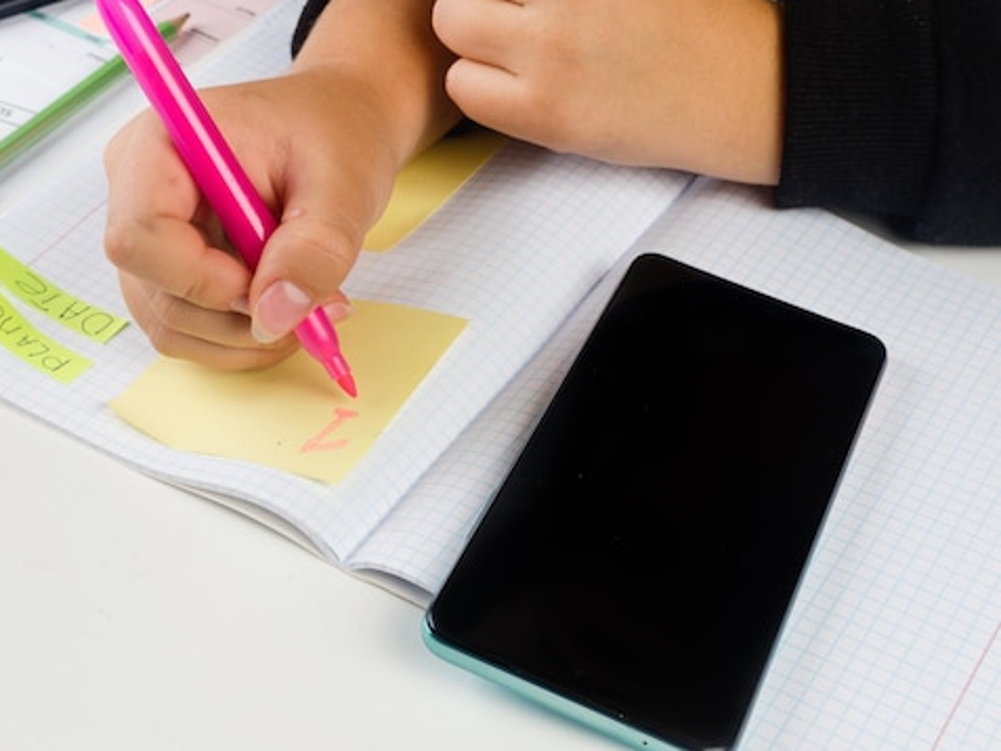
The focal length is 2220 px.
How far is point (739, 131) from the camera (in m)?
0.740
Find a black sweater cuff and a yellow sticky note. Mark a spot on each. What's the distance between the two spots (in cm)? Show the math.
Black sweater cuff: pixel (859, 95), depth: about 73.9 cm
Yellow sticky note: pixel (296, 397), depth: about 66.4 cm
Offset across the image: about 21.0 cm
Depth offset = 73.9 - 66.4 = 7.5 cm
Straight-line distance = sqrt(offset across the image^2 + depth offset^2) = sqrt(21.0^2 + 7.5^2) = 22.3 cm
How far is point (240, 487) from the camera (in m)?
0.632
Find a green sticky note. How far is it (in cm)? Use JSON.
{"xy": [49, 296], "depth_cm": 69.8}
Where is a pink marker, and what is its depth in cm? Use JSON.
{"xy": [206, 154], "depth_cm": 64.8}
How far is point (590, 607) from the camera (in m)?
0.597
